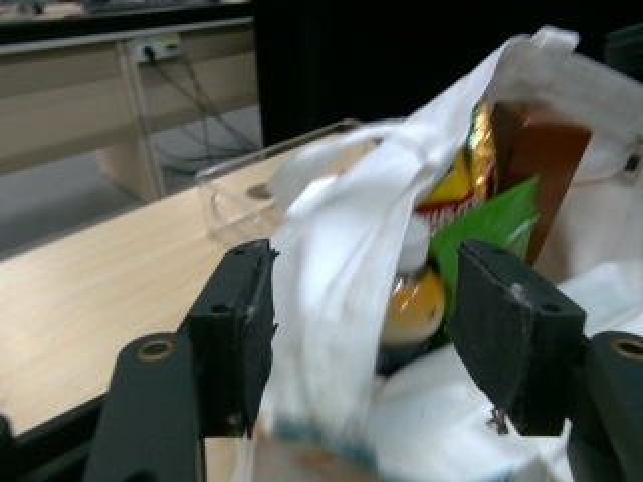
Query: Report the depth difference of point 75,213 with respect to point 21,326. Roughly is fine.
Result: 1.4 m
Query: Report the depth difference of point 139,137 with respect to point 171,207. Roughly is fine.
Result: 1.1 m
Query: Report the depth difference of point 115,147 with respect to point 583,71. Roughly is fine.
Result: 1.6 m
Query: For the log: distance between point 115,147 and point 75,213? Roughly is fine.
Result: 0.3 m
